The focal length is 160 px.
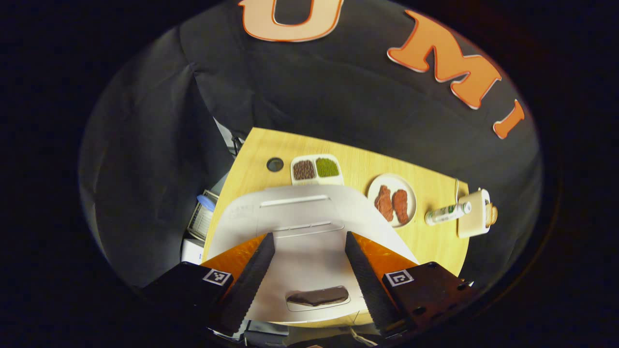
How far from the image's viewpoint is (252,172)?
18.49 inches

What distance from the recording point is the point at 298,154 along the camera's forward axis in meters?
0.505

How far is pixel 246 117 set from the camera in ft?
2.323

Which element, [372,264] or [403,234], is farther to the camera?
[403,234]

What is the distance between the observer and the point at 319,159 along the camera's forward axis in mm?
480

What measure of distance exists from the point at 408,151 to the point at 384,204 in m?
0.265

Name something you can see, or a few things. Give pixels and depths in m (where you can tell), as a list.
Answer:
- small bottle (445, 213)
- desk (352, 164): 0.511 m
- plate (392, 200): 0.448 m
- toaster (475, 220)
- rice cooker (300, 241)

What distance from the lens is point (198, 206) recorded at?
0.883 meters

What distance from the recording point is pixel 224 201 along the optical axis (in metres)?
0.421

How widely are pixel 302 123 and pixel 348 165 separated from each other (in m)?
0.255

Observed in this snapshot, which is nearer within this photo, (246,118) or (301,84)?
(301,84)

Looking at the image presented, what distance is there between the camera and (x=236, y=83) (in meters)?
0.492

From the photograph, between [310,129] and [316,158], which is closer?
[316,158]

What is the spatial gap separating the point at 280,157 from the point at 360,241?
1.367 ft

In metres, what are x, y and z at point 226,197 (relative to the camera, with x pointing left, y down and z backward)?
(0.262, 0.072, -0.428)

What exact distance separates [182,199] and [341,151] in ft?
2.892

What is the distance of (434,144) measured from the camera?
43.0 cm

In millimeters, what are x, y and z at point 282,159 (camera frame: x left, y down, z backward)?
(91, -65, -494)
